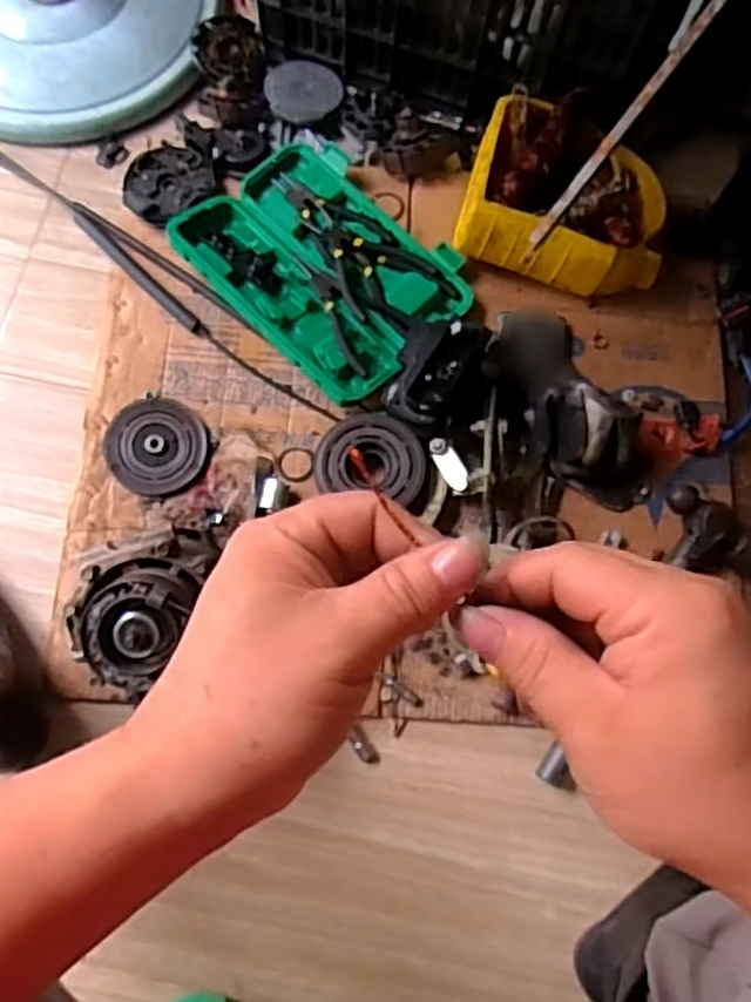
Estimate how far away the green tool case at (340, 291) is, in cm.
90.2
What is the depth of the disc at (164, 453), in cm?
84.8
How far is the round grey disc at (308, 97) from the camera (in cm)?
98.2
